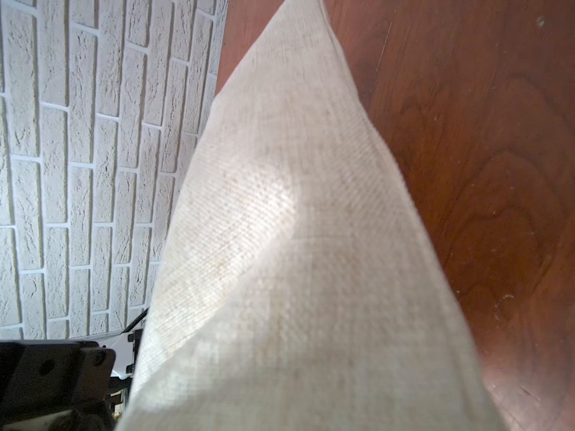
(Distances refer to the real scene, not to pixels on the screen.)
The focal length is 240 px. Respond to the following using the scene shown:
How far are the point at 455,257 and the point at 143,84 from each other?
0.700 m

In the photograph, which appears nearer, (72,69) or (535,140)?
(535,140)

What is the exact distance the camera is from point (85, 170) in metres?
0.574

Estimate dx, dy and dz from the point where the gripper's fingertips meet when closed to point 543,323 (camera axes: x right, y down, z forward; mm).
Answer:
(127, 1, 24)

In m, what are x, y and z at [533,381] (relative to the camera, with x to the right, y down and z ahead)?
(0.125, 0.079, 0.123)

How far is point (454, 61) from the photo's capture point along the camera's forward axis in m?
0.154

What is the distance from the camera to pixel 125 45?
1.771 ft

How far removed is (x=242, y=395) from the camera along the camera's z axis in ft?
0.217

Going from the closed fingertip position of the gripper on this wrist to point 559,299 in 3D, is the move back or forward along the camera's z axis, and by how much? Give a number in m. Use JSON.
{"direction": "forward", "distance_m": 0.020}

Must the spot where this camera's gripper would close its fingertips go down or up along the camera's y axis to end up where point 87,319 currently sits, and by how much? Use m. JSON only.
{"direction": "down", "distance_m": 0.227}

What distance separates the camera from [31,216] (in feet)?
1.807

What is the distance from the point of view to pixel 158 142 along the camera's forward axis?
639 mm

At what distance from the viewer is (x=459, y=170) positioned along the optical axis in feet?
0.496

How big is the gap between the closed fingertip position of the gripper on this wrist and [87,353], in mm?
161

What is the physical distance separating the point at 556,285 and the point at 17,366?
288 millimetres

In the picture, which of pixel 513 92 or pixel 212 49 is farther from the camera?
pixel 212 49

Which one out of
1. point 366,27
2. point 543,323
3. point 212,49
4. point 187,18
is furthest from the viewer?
point 212,49

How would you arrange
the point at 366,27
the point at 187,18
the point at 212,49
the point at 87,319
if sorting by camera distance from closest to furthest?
the point at 366,27 < the point at 187,18 < the point at 212,49 < the point at 87,319

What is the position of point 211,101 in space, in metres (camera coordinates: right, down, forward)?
(-0.212, -0.296, 0.672)

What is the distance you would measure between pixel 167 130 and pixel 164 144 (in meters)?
0.036

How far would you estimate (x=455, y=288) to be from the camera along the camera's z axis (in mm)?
152

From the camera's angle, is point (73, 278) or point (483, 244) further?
point (73, 278)

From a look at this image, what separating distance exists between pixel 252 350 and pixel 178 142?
2.290 feet

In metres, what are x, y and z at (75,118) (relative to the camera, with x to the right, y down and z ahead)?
(-0.467, -0.200, 0.535)

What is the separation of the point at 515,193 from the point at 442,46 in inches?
4.00

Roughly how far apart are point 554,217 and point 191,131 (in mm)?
718

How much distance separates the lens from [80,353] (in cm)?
16.7
